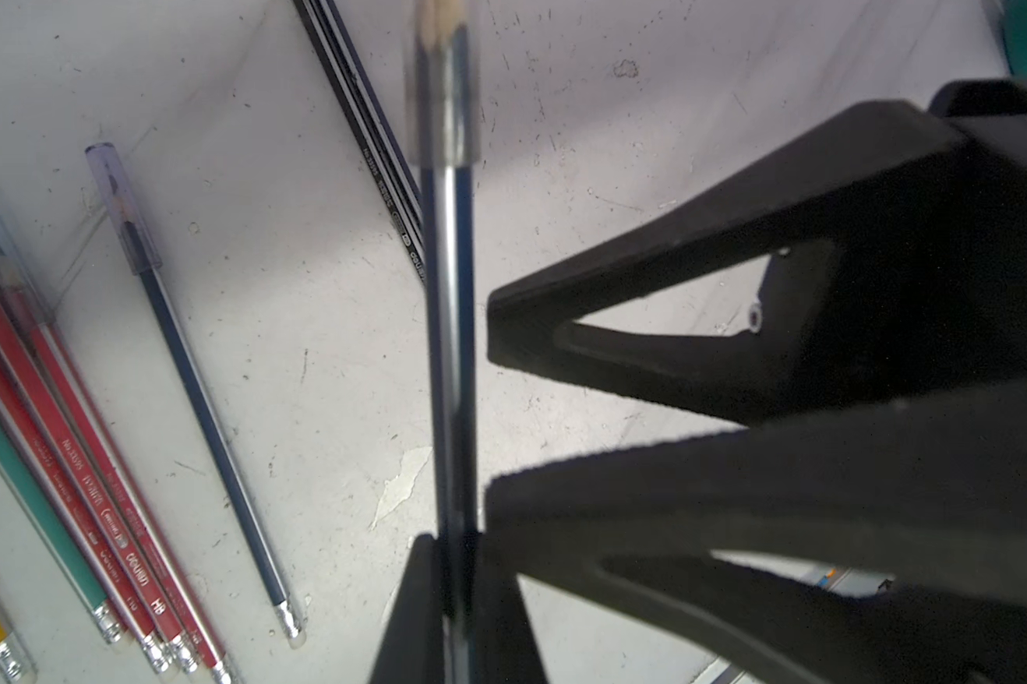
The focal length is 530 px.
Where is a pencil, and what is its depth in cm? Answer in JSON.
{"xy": [104, 161], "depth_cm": 19.8}
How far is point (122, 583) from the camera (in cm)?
19.7
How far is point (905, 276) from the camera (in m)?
0.092
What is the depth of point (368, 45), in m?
0.231
